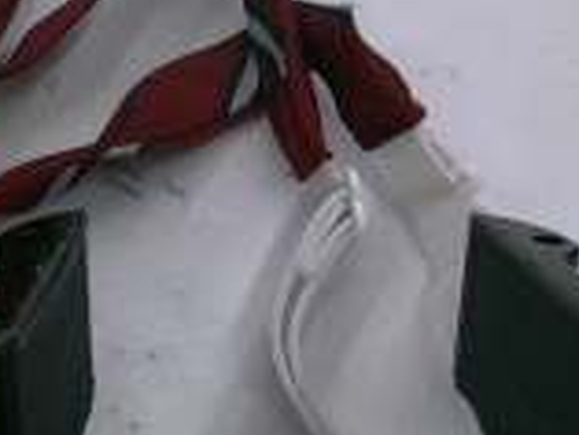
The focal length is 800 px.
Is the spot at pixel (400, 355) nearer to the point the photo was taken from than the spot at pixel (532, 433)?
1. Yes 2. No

2.

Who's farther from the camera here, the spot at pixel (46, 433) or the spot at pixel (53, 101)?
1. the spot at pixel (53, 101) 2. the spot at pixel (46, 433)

1.

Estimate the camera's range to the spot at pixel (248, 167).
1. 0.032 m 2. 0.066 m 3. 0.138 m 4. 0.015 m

3.

